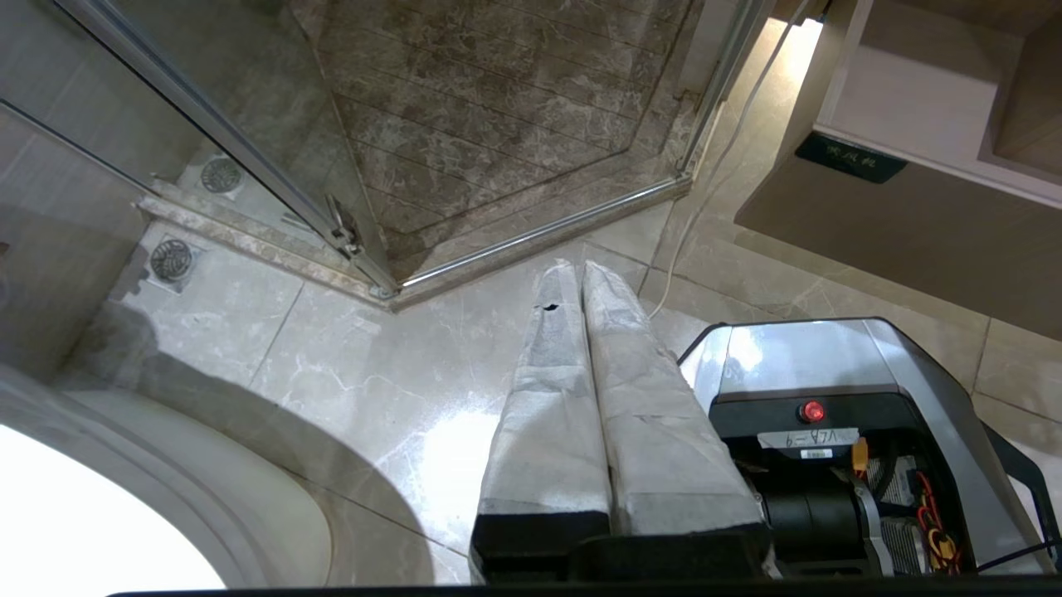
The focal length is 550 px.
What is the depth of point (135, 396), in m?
0.894
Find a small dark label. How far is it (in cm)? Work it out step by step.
Position in the image: (850, 157)
Edges: (801, 143), (896, 174)
Size in the image = sqrt((896 - 801)^2 + (174 - 143)^2) = 100 px
True size: about 9.5 cm
Distance from the camera = focal length * true size / size in the image = 550 * 9.5 / 100 = 52.2 cm
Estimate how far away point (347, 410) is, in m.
0.912
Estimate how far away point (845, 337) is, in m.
0.692
